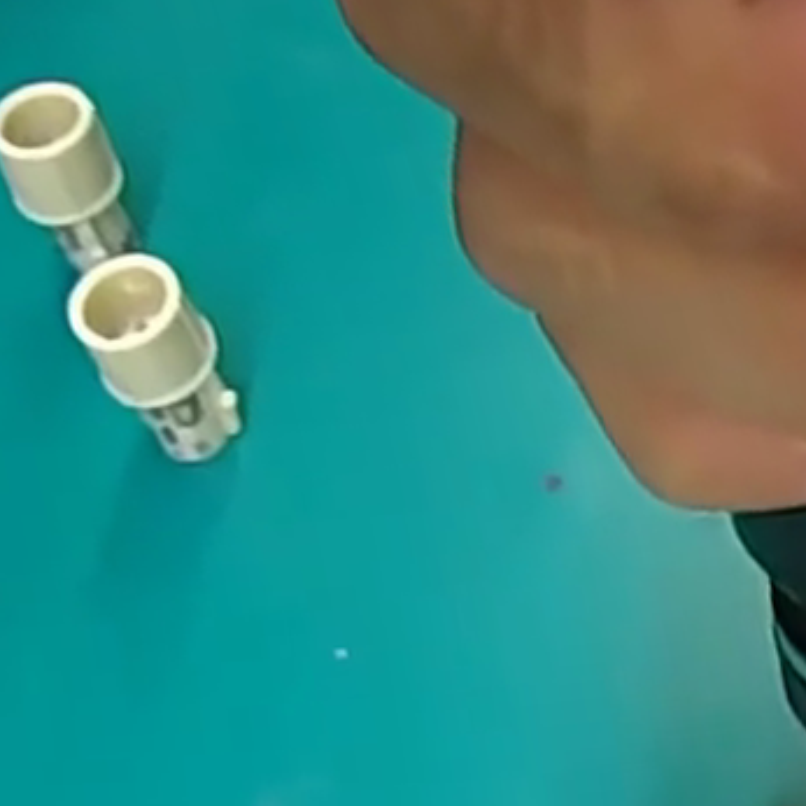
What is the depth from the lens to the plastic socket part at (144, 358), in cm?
30.9
